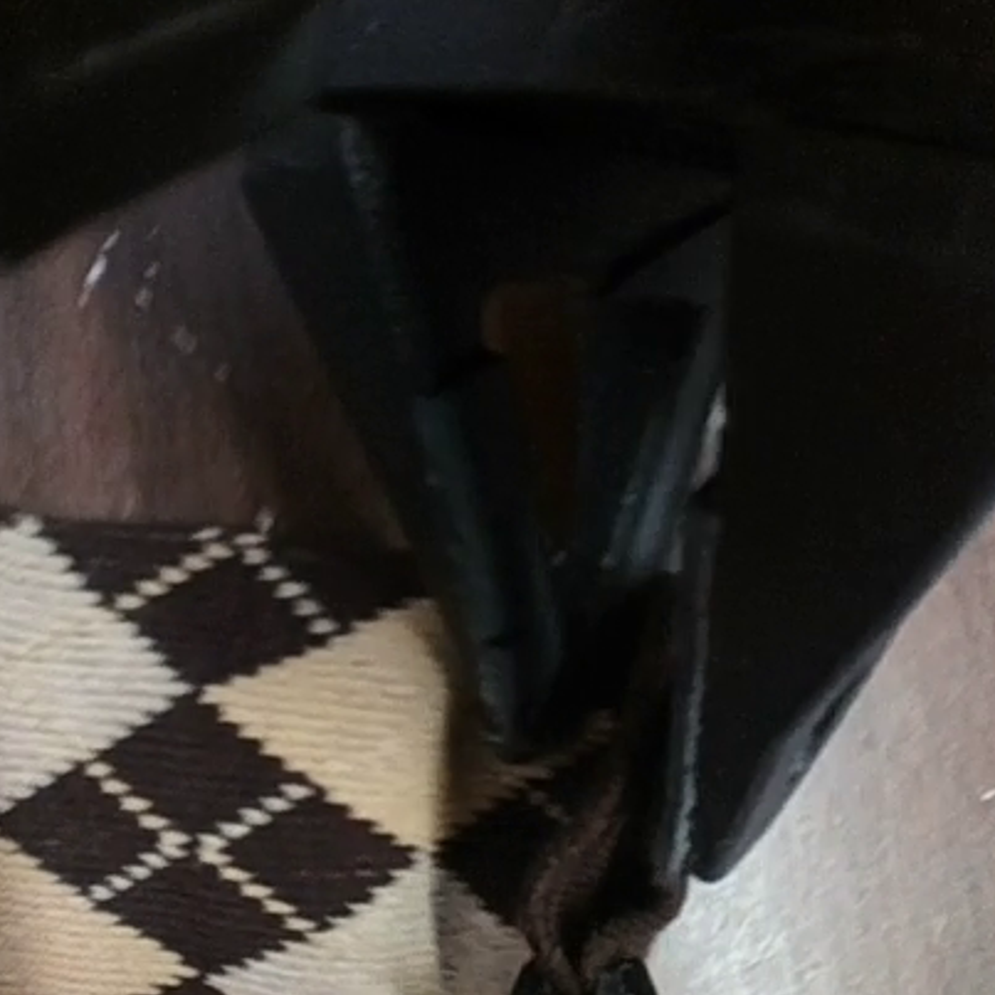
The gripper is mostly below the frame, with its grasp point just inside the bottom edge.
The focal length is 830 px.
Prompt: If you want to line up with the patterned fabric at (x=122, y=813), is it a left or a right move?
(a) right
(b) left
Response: (b) left

